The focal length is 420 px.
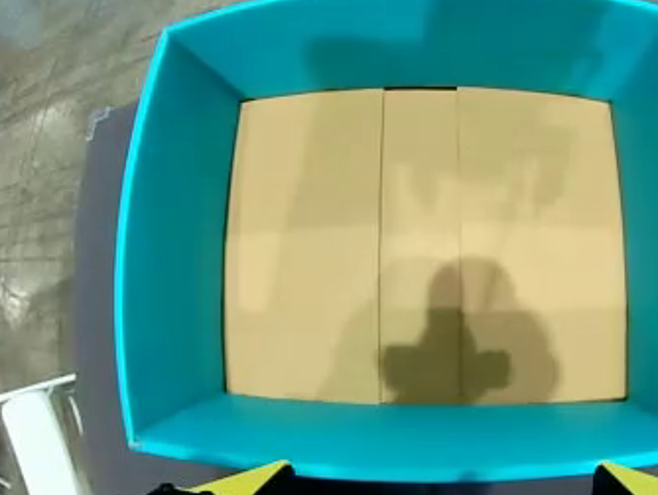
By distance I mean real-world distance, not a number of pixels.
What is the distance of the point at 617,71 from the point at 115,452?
63.4 cm

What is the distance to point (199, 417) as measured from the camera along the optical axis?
28.3 centimetres

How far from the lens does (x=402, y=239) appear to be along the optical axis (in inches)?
13.36

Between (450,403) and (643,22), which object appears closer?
(643,22)

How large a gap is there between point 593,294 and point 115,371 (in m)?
0.489

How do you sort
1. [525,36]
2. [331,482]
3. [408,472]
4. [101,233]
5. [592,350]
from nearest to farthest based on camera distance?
[408,472] < [525,36] < [592,350] < [331,482] < [101,233]

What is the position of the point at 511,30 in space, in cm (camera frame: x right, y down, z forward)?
(11.8, -16.3, 25.4)

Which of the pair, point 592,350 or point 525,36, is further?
point 592,350

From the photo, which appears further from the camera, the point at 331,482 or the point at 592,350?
the point at 331,482

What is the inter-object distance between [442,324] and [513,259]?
0.259 ft

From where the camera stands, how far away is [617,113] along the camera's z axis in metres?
0.294

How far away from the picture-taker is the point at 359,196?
0.355m

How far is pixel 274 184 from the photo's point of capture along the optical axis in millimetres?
378

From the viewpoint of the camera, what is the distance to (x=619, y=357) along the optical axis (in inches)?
10.85

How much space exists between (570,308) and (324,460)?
230mm

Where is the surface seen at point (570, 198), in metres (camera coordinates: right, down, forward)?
(0.198, -0.048, 0.307)

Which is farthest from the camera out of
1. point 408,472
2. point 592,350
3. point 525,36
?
point 592,350

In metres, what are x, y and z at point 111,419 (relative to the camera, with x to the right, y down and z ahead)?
(-0.267, 0.178, 0.409)

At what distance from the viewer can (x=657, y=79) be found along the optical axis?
216 mm

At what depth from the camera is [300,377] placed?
34.6 centimetres

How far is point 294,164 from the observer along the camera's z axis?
0.375m

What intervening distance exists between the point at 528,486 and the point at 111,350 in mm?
450

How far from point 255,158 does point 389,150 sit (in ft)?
0.413
